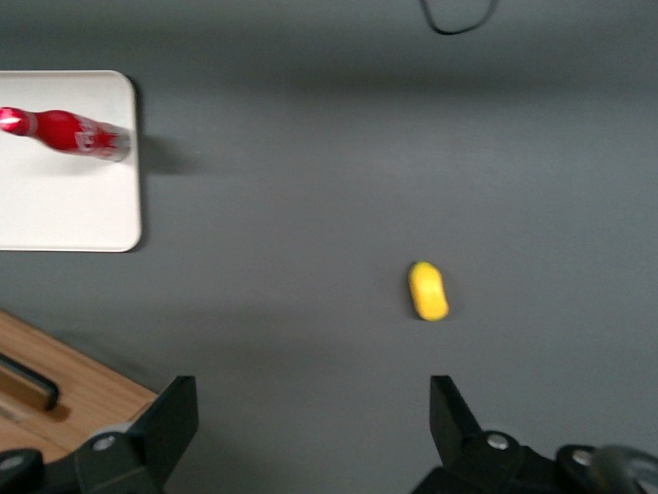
depth of the tray at pixel 62,206
Answer in centimetres.
Answer: 60.4
does point 467,364 sit further than 37 centimeters away from the lens
Write 1 for yes and 0 for no.
Answer: 1
What's the distance from my viewpoint to point 137,403, in centimetres?
Answer: 59.5
Give me the range from the camera to point 606,397. Answer in centimetres.
Answer: 60.4
what depth is point 169,258 at
Answer in centimetres.
Answer: 60.7
Tell me the distance from the viewpoint to point 620,377. Answer in centimetres.
Answer: 59.9
How far does the camera sit from point 553,153, in centimetres?
Answer: 56.5
